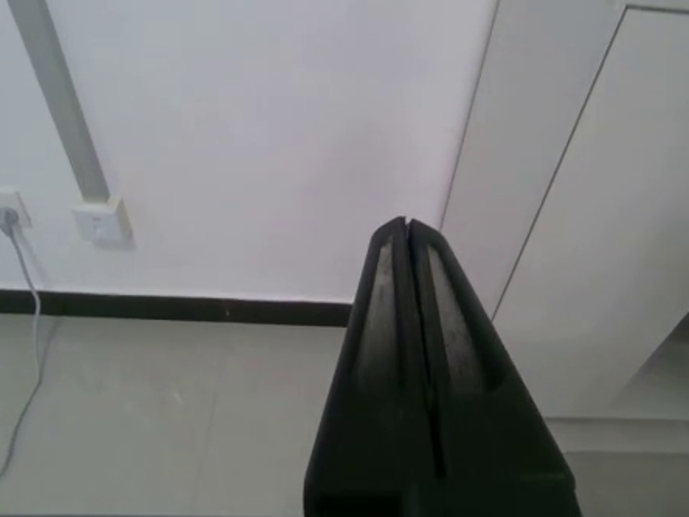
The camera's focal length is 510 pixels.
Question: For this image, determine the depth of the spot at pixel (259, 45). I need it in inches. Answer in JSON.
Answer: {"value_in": 22.1}

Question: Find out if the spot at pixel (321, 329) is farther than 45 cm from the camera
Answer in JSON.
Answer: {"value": true}

